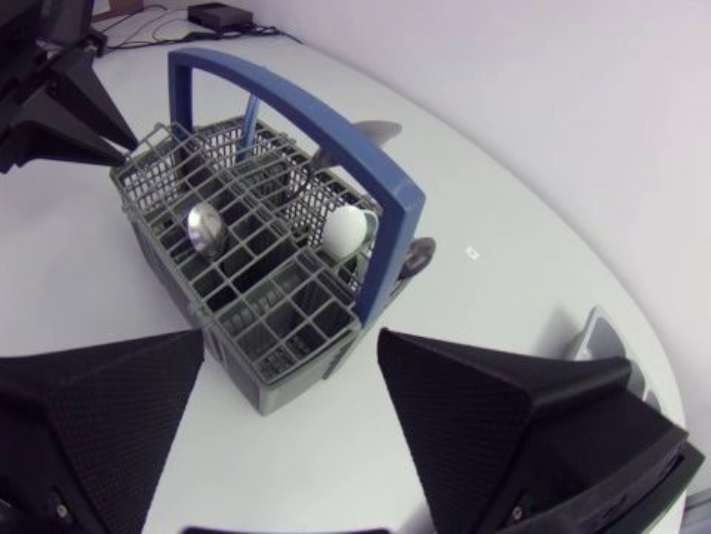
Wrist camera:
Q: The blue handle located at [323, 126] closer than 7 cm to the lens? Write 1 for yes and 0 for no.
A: 0
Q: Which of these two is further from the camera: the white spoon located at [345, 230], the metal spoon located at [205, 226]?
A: My answer is the white spoon.
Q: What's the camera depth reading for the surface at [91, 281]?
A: It's roughly 27.2 cm from the lens.
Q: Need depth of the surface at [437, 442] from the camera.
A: Maybe 7.4 cm.
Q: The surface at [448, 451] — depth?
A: Approximately 6.9 cm.
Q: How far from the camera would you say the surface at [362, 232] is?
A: 21.0 cm.
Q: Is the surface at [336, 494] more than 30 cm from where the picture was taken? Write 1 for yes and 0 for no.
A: 0
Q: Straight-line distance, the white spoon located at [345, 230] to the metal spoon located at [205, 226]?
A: I'd say 8.4 cm.
